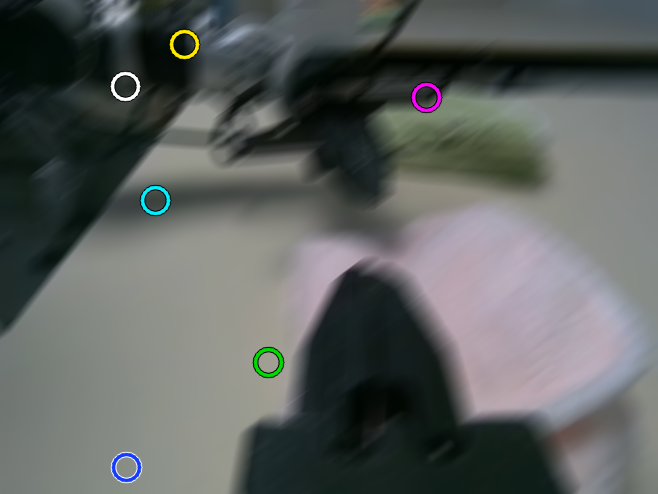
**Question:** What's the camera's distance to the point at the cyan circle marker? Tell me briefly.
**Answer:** About 31.2 cm.

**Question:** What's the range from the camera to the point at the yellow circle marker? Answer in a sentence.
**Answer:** I'd estimate 28.6 cm.

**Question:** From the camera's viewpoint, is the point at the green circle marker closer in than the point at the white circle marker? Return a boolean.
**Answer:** true

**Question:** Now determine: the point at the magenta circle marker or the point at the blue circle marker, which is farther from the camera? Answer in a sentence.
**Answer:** The point at the magenta circle marker is further away.

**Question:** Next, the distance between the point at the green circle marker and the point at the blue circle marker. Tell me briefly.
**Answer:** Approximately 7.0 cm.

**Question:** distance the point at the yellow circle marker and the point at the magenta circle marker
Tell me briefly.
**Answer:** ~17.2 cm

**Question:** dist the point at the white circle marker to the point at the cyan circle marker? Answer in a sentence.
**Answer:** That's roughly 8.4 cm.

